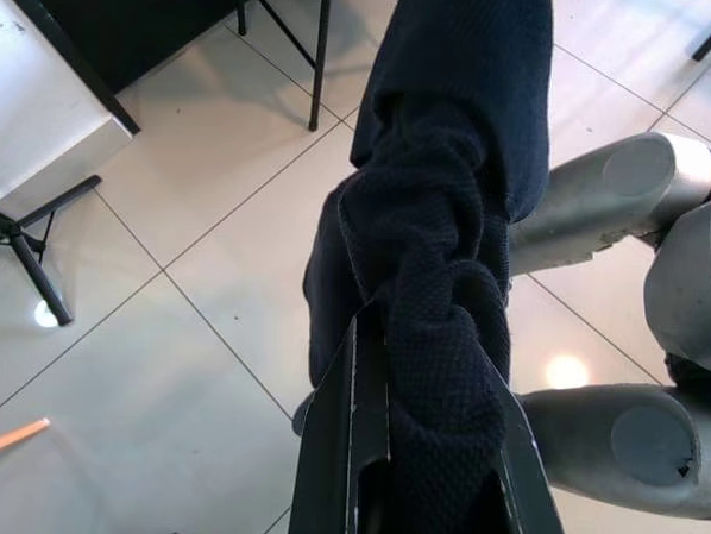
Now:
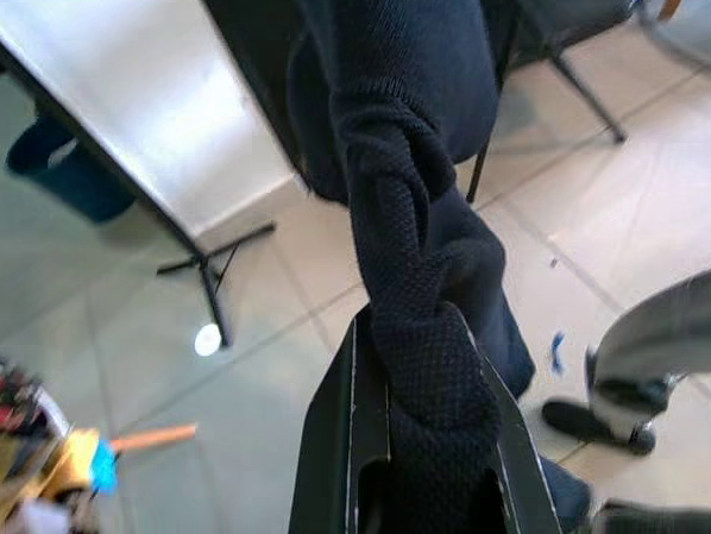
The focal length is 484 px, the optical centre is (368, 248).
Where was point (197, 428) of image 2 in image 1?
[51, 419]
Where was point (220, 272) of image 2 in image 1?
[40, 242]
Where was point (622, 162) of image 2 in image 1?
hidden
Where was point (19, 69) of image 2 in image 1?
out of view
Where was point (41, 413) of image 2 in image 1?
out of view
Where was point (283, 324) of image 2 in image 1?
[132, 286]
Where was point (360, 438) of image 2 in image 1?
on the gripper
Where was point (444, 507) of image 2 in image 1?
on the gripper
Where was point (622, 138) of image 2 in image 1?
hidden
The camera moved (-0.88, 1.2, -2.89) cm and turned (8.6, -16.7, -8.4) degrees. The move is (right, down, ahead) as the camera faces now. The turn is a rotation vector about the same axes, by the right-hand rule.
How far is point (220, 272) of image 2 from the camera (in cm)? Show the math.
Same point in image 1: (40, 242)
Lens distortion: small
With the camera's turn undone = (40, 242) rotated by (-8.6, 16.7, 8.4) degrees = (214, 279)
Disparity in y = 279 - 272 = 7 px, too small to triangulate
Depth ~ 121.6 cm
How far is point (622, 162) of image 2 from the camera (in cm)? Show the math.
Same point in image 1: hidden, so can't triangulate
Depth ~ 120.1 cm
